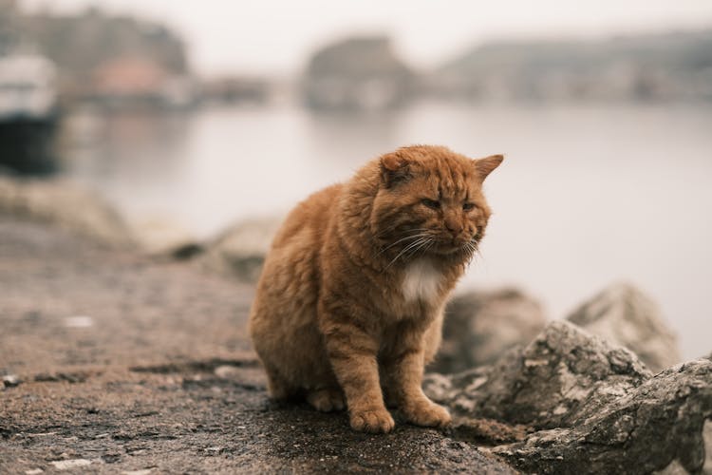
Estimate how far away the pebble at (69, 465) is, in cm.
281.8
